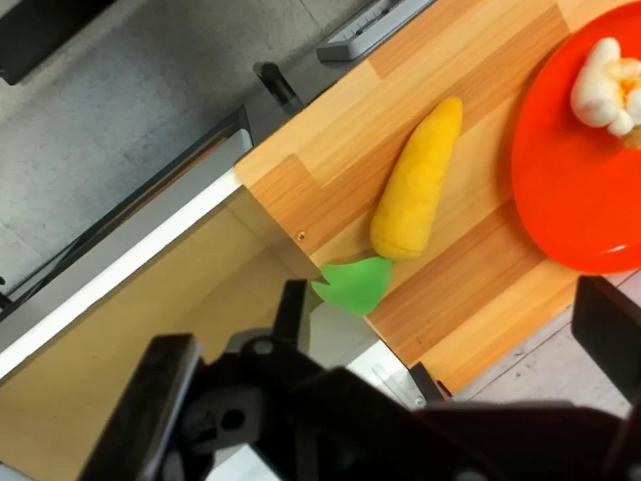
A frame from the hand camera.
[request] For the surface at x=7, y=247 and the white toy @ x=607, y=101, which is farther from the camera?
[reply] the surface at x=7, y=247
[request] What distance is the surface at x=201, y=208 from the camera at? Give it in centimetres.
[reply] 33.8 cm
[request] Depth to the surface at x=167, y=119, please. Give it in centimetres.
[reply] 87.4 cm
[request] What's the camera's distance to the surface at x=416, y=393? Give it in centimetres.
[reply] 38.1 cm
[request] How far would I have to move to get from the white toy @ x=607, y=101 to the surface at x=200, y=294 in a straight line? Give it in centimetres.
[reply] 33.8 cm
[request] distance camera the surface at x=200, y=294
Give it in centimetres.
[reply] 43.2 cm
